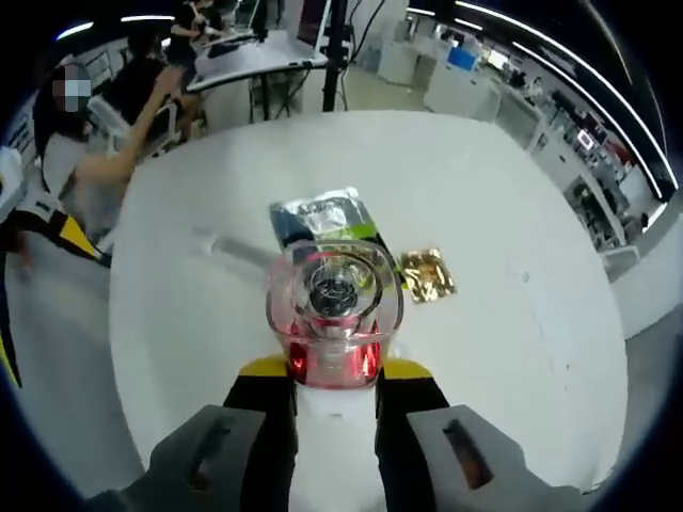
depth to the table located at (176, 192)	282 mm
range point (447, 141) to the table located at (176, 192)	570 mm
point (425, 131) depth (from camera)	445 mm
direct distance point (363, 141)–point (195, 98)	1550 mm
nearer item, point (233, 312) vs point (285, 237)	point (233, 312)
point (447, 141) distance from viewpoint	442 mm
